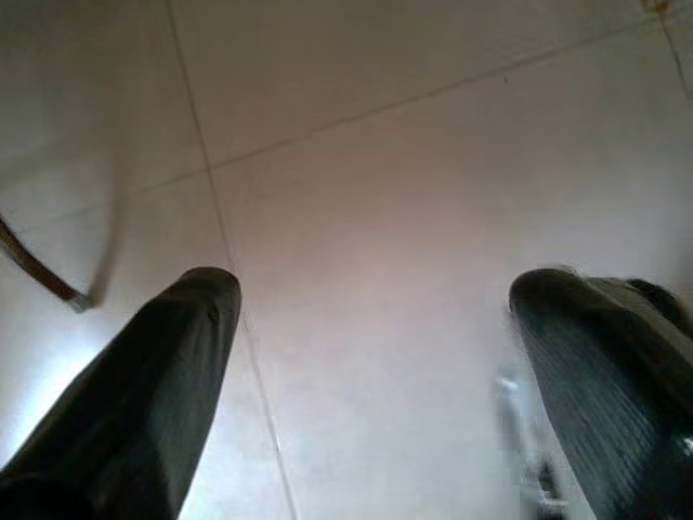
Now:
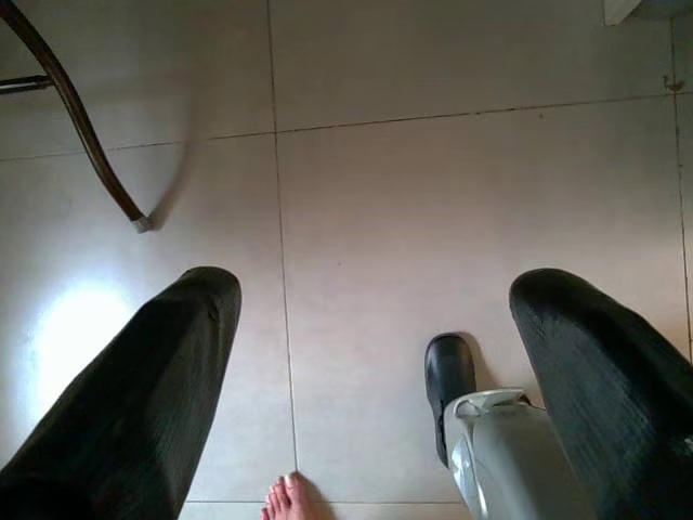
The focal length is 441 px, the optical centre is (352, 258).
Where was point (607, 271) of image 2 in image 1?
[632, 242]
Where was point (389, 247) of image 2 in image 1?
[361, 270]
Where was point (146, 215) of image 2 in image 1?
[84, 292]
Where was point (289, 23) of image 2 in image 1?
[200, 47]
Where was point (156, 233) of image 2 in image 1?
[98, 310]
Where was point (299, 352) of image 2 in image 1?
[282, 416]
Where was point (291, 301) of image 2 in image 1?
[262, 357]
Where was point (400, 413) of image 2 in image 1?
[417, 469]
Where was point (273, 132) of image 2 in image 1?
[206, 169]
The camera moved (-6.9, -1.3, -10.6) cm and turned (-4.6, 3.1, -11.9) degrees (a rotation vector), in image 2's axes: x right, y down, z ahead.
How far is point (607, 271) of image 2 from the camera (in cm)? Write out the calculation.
Match in image 1: (632, 242)
Lens distortion: small
With the camera's turn undone = (632, 242) rotated by (4.6, -3.1, 11.9) degrees = (601, 262)
Shift in y = 262 − 271 = -9 px, too small to triangulate
Depth by eye ≈ 60.8 cm
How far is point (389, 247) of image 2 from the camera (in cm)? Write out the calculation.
Match in image 1: (361, 270)
Lens distortion: small
With the camera's turn undone = (361, 270) rotated by (4.6, -3.1, 11.9) degrees = (338, 234)
Shift in x = 338 − 389 = -51 px
Pixels from centre = 338 − 352 = -14 px
Depth = (focal length × move right − pixels from centre × move ahead) / shift = (441 × (-6.9) − (-14) × (-10.6)) / (-51) = (-3042.9 − 148.4) / (-51) = -3191.3 / (-51) = 62.6 cm
